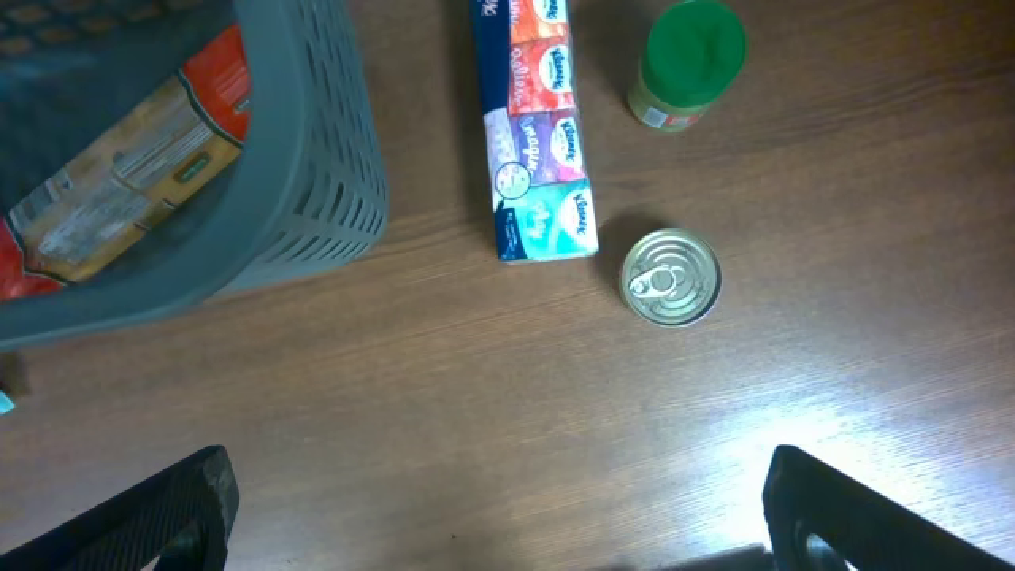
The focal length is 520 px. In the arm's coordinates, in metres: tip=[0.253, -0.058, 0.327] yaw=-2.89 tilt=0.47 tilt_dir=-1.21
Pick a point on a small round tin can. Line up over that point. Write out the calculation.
Small round tin can: at (671, 278)
Going straight down, the gripper lands at: (527, 341)
Error right in the image ≈ 0.111 m
Error up in the image ≈ 0.051 m
Image right, in the arm's axes = (cos(yaw), sin(yaw)) = (cos(-2.89), sin(-2.89)) = (-0.969, -0.249)
Image up, in the arm's axes = (-sin(yaw), cos(yaw)) = (0.249, -0.969)
Move = error right × image right + error up × image up = 0.111 × (-0.969, -0.249) + 0.051 × (0.249, -0.969) = (-0.095, -0.077) m
Target = tip + move = (0.253, -0.058) + (-0.095, -0.077) = (0.158, -0.135) m
Distance to move = √((-0.095)² + (-0.077)²) = 0.122 m
Lined up to begin with (within 0.02 m)? 0.122 ≥ 0.02, so no
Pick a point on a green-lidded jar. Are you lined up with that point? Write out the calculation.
Green-lidded jar: at (695, 49)
Going straight down, the gripper lands at: (527, 341)
Error right in the image ≈ 0.115 m
Error up in the image ≈ 0.203 m
Image right, in the arm's axes = (cos(yaw), sin(yaw)) = (cos(-2.89), sin(-2.89)) = (-0.969, -0.249)
Image up, in the arm's axes = (-sin(yaw), cos(yaw)) = (0.249, -0.969)
Move = error right × image right + error up × image up = 0.115 × (-0.969, -0.249) + 0.203 × (0.249, -0.969) = (-0.061, -0.225) m
Target = tip + move = (0.253, -0.058) + (-0.061, -0.225) = (0.192, -0.283) m
Distance to move = √((-0.061)² + (-0.225)²) = 0.233 m
Lined up (within 0.02 m)? 0.233 ≥ 0.02, so no
